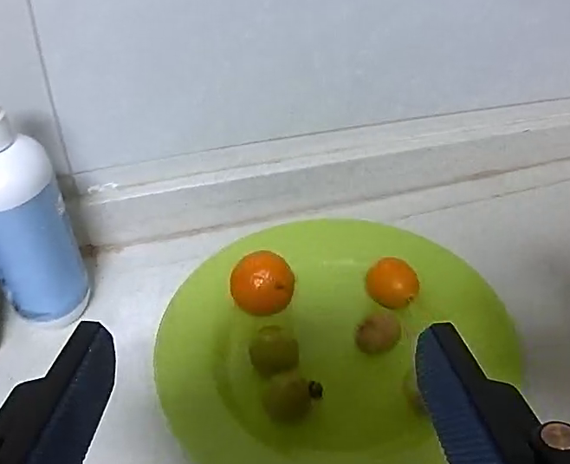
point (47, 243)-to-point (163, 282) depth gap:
3.3 in
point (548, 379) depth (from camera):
12.1 in
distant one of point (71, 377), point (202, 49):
point (202, 49)
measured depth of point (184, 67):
13.6 in
